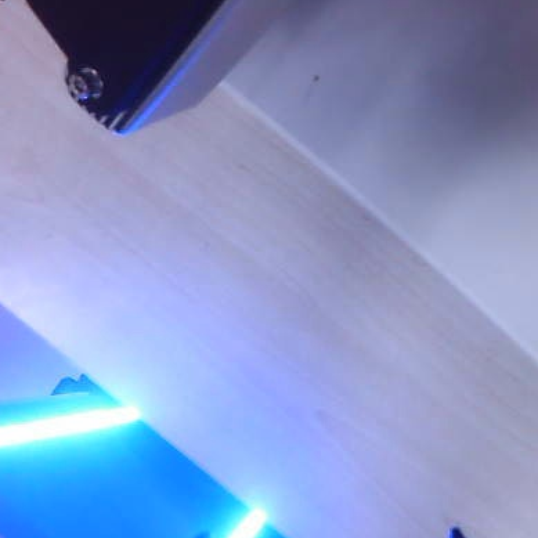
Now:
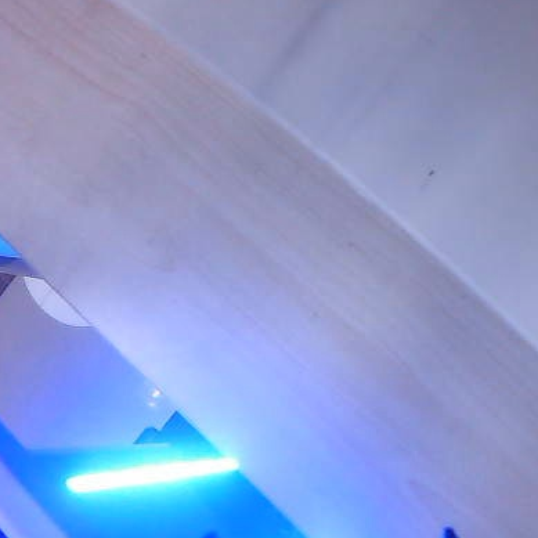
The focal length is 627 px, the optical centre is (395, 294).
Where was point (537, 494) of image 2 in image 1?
[445, 416]
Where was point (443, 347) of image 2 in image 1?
[346, 273]
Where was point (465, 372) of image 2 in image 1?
[369, 298]
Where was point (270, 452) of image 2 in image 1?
[168, 393]
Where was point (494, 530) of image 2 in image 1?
[404, 454]
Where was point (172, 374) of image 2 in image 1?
[52, 316]
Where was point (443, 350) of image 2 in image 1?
[346, 276]
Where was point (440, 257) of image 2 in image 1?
[331, 174]
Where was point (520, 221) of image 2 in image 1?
[414, 132]
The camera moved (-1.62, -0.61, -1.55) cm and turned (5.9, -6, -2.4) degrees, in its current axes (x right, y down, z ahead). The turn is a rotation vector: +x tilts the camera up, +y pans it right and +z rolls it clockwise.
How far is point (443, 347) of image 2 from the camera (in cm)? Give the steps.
Match in image 1: (346, 273)
Lens distortion: small
Corrected for the turn = (346, 273) rotated by (-5.9, 6, 2.4) degrees = (411, 337)
Shift in x = 411 − 443 = -32 px
Pixels from centre = 411 − 395 = 16 px
Depth = (focal length × move right − pixels from centre × move ahead) ÷ shift = (627 × (-1.62) − 16 × (-1.55)) ÷ (-32) = (-1015.74 − (-24.8)) ÷ (-32) = -990.94 ÷ (-32) = 31.0 cm
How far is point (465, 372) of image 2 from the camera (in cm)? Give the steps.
Match in image 1: (369, 298)
Lens distortion: small
Corrected for the turn = (369, 298) rotated by (-5.9, 6, 2.4) degrees = (433, 363)
Shift in x = 433 − 465 = -32 px
Pixels from centre = 433 − 395 = 38 px
Depth = (focal length × move right − pixels from centre × move ahead) ÷ shift = (627 × (-1.62) − 38 × (-1.55)) ÷ (-32) = (-1015.74 − (-58.9)) ÷ (-32) = -956.84 ÷ (-32) = 29.9 cm
